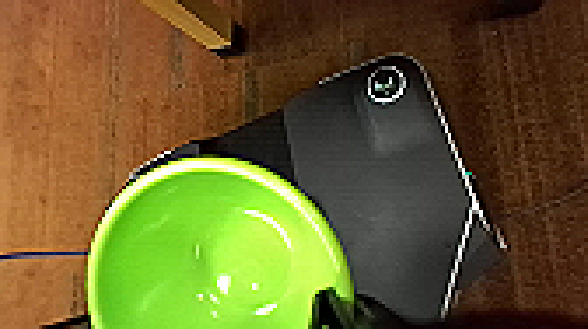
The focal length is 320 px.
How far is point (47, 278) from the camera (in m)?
1.158
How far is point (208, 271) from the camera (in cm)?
16.5
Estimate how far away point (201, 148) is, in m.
0.613
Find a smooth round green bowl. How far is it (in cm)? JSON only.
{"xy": [215, 257], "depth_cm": 16.5}
